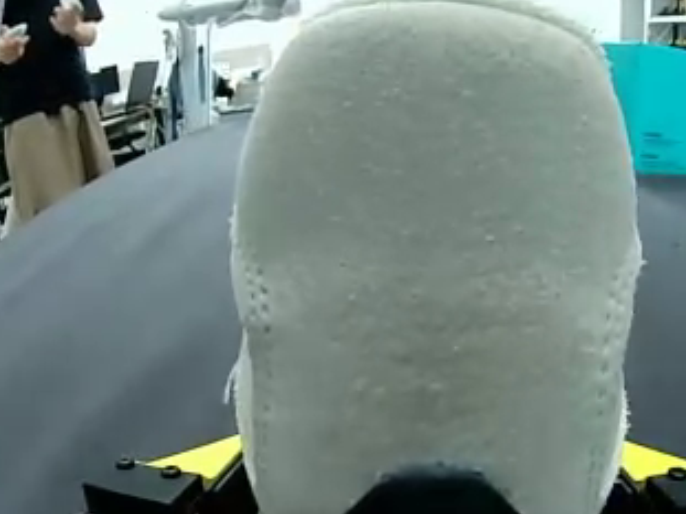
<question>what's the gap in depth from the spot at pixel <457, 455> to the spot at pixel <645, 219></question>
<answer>22.6 cm</answer>
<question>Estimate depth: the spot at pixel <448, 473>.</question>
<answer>5.8 cm</answer>
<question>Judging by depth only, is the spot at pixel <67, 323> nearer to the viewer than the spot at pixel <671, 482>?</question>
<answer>No</answer>
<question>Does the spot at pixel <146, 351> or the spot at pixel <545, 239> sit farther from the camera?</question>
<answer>The spot at pixel <146, 351></answer>
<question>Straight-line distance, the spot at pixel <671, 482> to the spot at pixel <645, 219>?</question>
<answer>28.4 cm</answer>
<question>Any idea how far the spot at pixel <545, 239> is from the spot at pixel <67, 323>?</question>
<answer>25.8 cm</answer>
